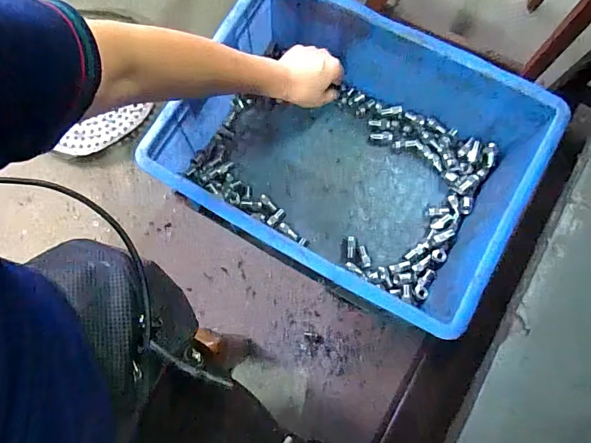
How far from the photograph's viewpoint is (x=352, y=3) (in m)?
0.502

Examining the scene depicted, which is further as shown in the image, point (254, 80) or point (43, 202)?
point (43, 202)

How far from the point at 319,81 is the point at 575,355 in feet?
1.279

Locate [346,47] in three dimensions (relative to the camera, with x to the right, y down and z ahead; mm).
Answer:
(66, -232, 557)

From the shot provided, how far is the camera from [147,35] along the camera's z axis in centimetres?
35.5

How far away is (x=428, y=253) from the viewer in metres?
0.556

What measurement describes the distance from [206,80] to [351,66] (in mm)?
244

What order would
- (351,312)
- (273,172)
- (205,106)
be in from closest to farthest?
(205,106), (273,172), (351,312)

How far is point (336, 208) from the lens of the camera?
574mm

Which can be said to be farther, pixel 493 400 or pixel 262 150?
pixel 262 150

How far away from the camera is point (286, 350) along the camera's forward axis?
875mm

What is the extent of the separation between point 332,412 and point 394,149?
22.04 inches

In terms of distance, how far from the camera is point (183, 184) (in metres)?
0.445

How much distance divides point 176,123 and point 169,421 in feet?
1.081

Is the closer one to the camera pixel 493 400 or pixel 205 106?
pixel 493 400

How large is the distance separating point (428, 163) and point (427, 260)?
14.0 cm

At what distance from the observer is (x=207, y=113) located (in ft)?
1.775

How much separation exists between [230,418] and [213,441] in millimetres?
25

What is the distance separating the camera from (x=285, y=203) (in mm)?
575

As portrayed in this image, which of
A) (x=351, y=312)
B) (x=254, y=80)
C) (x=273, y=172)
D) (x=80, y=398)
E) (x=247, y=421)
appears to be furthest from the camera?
(x=351, y=312)

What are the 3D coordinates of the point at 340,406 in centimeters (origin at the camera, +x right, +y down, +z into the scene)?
(9.3, 38.5, 84.7)

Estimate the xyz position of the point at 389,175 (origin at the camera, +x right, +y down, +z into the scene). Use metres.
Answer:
(0.132, -0.065, 0.595)

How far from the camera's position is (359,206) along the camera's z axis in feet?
1.895
